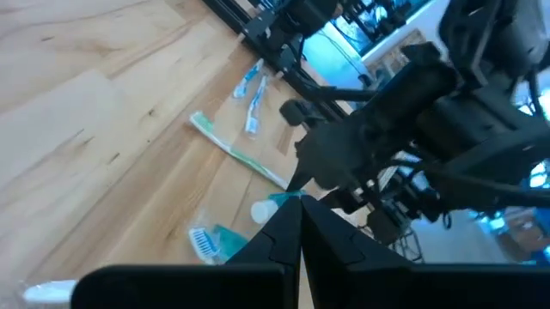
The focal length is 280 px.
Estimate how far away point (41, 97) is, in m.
0.247
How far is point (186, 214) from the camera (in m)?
0.285
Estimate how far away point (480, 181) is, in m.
0.192
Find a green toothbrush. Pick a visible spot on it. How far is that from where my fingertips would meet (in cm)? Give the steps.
Where the fingertips would meet: pixel (302, 205), depth ≈ 11.0 cm
Green toothbrush: pixel (239, 155), depth ≈ 37.9 cm
Ahead = object depth − fingertip depth = 37.9 − 11.0 = 26.9 cm
Right of the fingertips ≈ -6.1 cm
Down from the fingertips ≈ -2.1 cm
Total distance = √(ahead² + right² + down²) = √(26.9² + (-6.1)² + (-2.1)²) = 27.7 cm
